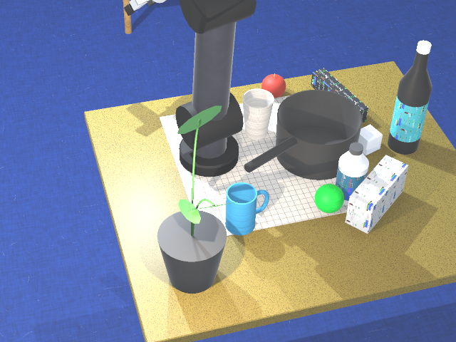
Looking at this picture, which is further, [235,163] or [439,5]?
[439,5]

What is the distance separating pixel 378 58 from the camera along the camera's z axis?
3.68 m

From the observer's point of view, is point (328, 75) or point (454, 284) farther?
point (454, 284)

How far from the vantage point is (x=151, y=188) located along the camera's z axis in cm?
206.6

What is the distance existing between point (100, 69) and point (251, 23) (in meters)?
0.71

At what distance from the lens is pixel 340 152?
6.718 feet

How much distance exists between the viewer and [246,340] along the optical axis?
8.704 feet

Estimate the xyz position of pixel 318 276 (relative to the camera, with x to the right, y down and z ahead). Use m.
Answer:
(0.193, 0.223, 1.890)

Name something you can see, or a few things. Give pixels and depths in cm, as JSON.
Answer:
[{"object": "ball", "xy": [329, 198], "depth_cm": 197.5}, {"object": "box", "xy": [376, 194], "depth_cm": 195.0}]

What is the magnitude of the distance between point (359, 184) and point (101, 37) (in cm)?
201.9

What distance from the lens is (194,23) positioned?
180.6 cm

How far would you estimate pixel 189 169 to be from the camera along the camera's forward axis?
2097 millimetres

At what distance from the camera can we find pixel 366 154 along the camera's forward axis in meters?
2.17

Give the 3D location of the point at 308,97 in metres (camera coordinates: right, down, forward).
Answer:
(0.196, -0.178, 2.171)

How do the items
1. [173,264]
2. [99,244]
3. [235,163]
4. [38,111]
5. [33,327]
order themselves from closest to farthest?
1. [173,264]
2. [235,163]
3. [33,327]
4. [99,244]
5. [38,111]

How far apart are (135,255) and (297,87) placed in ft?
2.30

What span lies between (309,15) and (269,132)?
5.910ft

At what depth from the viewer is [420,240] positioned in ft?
6.46
